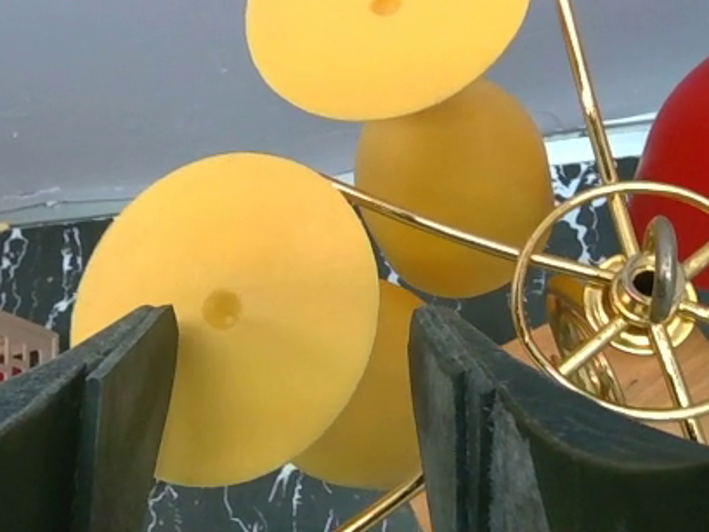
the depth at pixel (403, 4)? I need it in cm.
17.4 cm
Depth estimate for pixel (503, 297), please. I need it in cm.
49.1 cm
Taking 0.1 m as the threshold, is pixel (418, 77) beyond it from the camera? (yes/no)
Yes
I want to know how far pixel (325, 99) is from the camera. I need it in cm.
16.9 cm
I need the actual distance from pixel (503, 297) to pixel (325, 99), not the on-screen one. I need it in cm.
34.7 cm
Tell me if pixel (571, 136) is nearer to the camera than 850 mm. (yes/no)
Yes
